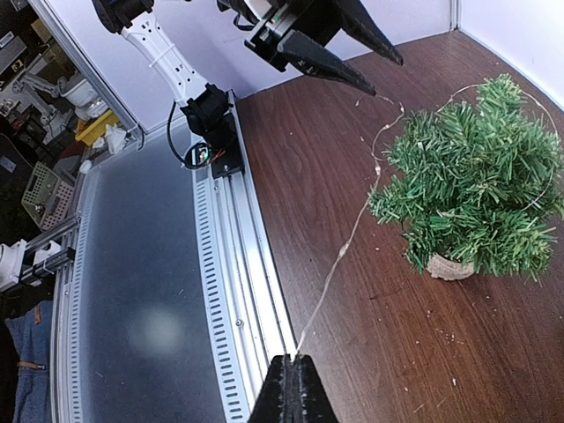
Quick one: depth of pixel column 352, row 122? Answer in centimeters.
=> 58.2 centimeters.
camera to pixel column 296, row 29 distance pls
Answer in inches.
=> 7.8 inches.
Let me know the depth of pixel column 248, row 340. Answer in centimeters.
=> 40.9 centimeters.
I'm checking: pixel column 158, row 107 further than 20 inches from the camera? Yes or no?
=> Yes.
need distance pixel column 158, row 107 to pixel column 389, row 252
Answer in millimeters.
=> 697 millimeters.
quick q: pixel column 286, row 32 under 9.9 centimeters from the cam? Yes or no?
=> No.
